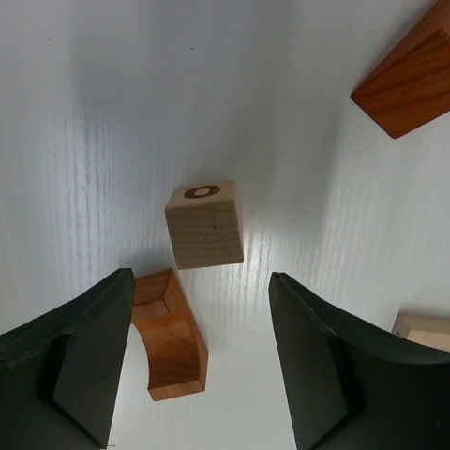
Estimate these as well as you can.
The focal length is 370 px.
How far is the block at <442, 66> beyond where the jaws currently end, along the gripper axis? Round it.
2 in.
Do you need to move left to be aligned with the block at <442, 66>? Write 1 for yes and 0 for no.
0
